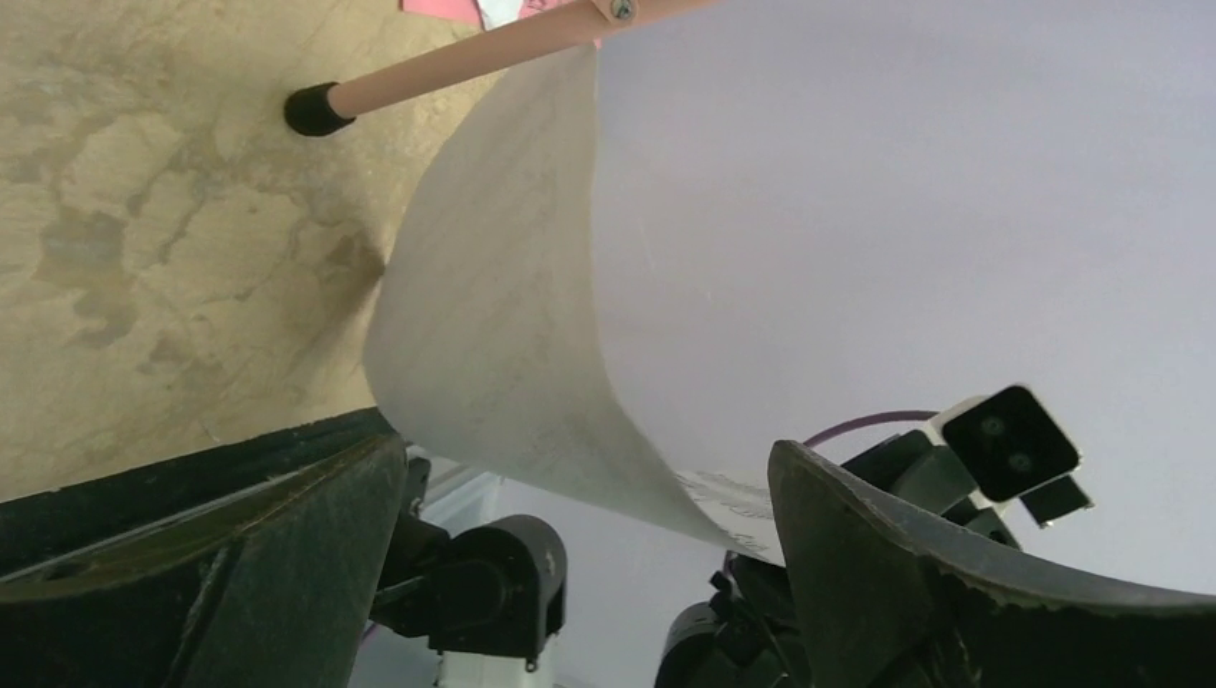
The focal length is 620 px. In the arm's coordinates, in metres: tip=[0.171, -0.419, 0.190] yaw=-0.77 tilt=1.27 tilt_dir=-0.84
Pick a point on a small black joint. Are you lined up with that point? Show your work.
Small black joint: pixel (310, 115)
Spot straight below the gripper: (5, 283)
Error right in the image ≈ 0.119 m
Error up in the image ≈ -0.010 m, after correcting for the viewing angle (in raw pixels, the point is above the landing spot)
Image right, in the arm's axes = (cos(yaw), sin(yaw)) = (cos(-0.77), sin(-0.77)) = (0.718, -0.696)
Image up, in the arm's axes = (-sin(yaw), cos(yaw)) = (0.696, 0.718)
Move = error right × image right + error up × image up = 0.119 × (0.718, -0.696) + (-0.010) × (0.696, 0.718) = (0.078, -0.090) m
New position = tip + move = (0.171, -0.419) + (0.078, -0.090) = (0.249, -0.509) m
Length of the move = √(0.078² + (-0.090)²) = 0.119 m
Lined up (within 0.02 m)? 0.119 ≥ 0.02, so no
